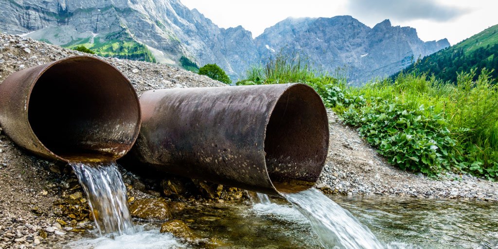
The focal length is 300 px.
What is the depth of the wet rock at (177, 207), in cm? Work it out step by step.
Edge pixels: (169, 207), (186, 206)
Actual size ≈ 20.5 cm
Size in the image = √((186 − 169)² + (207 − 206)²) = 17 px
Distance = focal length × actual size ÷ size in the image = 300 × 20.5 ÷ 17 = 361.8 cm
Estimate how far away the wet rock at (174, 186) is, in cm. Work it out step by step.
Edge pixels: (161, 188), (185, 188)
Actual size ≈ 31.2 cm
Size in the image = 185 − 161 = 24 px
Distance = focal length × actual size ÷ size in the image = 300 × 31.2 ÷ 24 = 390.0 cm
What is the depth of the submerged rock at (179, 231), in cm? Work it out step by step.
Edge pixels: (160, 226), (198, 237)
Actual size ≈ 38.3 cm
Size in the image = √((198 − 160)² + (237 − 226)²) = 40 px
Distance = focal length × actual size ÷ size in the image = 300 × 38.3 ÷ 40 = 287.2 cm
